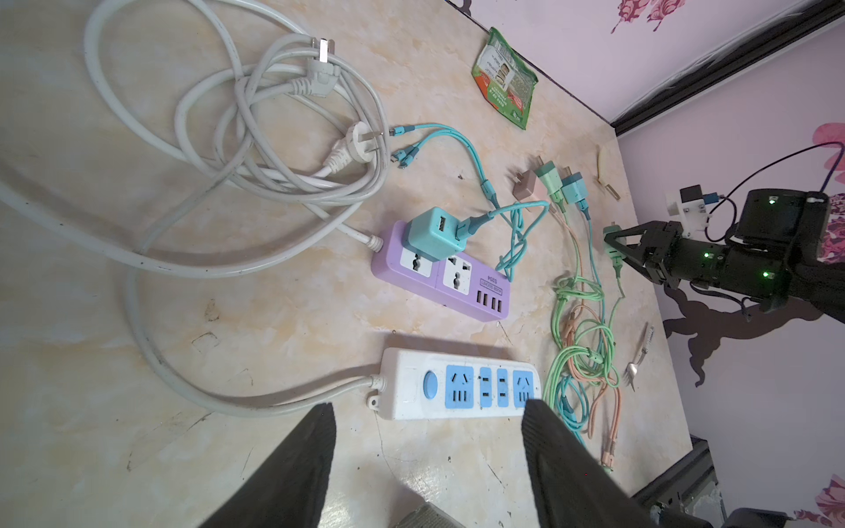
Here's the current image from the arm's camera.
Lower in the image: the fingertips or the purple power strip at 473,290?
The fingertips are lower in the image.
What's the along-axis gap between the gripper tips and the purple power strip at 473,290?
19.7 cm or so.
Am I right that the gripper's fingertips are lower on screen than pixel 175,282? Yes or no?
Yes.
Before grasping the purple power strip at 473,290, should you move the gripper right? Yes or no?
yes
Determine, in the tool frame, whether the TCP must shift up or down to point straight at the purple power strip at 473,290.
Move the gripper down.
